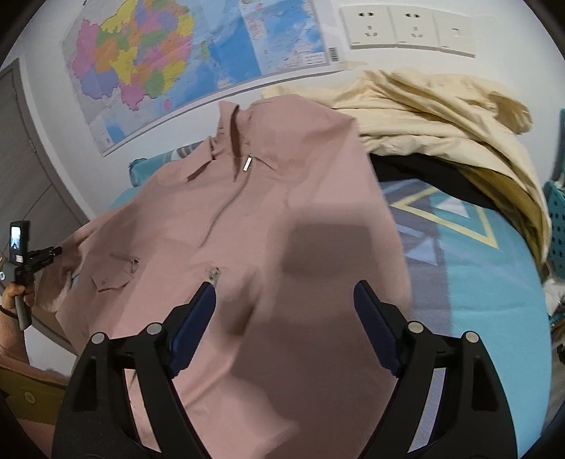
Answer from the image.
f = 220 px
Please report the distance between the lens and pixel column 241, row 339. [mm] About 166mm
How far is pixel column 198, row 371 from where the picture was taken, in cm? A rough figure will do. About 15cm
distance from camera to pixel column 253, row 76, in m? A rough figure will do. About 0.35m
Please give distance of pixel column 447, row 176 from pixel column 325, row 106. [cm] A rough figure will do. About 18cm
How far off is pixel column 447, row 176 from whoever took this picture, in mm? About 213mm
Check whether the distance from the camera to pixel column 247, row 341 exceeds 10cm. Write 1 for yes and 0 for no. 1
